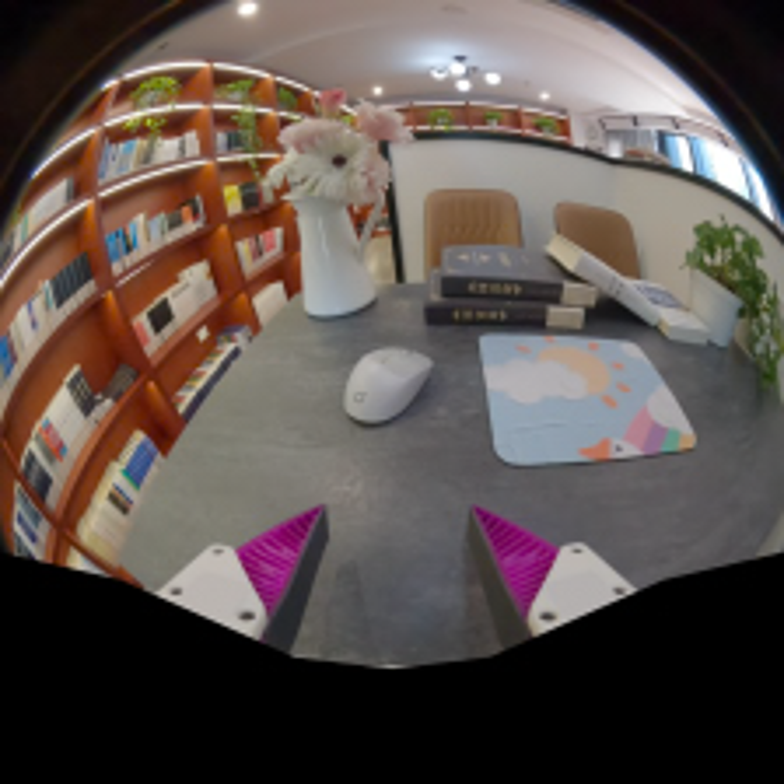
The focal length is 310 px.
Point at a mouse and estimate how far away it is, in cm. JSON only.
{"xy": [386, 383], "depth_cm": 28.7}
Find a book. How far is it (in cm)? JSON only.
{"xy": [467, 271], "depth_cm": 40.1}
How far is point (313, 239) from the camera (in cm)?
41.5
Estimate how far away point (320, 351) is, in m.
0.402
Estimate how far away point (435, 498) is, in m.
0.221
